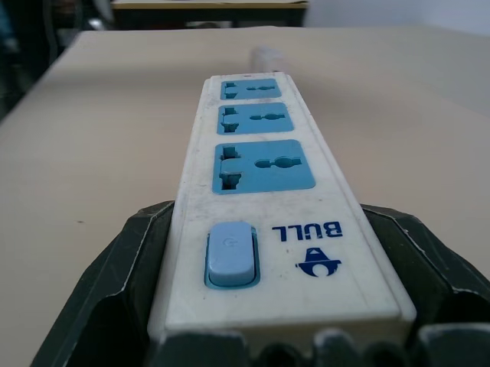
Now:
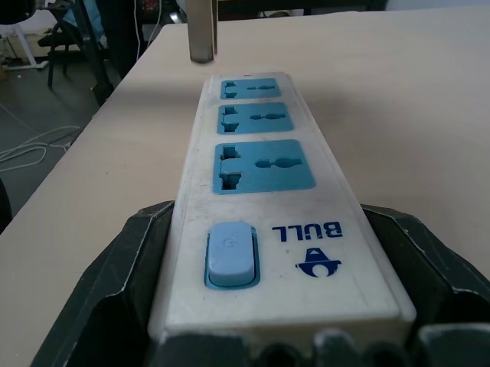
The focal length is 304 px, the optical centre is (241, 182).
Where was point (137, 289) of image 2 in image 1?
on the gripper
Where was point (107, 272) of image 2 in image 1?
on the gripper
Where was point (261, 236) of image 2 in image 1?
moved
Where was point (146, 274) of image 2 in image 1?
on the gripper
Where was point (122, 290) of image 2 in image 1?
on the gripper
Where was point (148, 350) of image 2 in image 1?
on the gripper
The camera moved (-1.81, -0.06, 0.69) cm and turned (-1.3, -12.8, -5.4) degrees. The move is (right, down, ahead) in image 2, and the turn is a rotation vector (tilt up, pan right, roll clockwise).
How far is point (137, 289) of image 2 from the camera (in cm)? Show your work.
Same point in image 1: it moves with the camera, so can't triangulate
Estimated depth ≈ 6.0 cm
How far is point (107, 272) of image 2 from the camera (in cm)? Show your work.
Same point in image 1: it moves with the camera, so can't triangulate
Estimated depth ≈ 6.0 cm
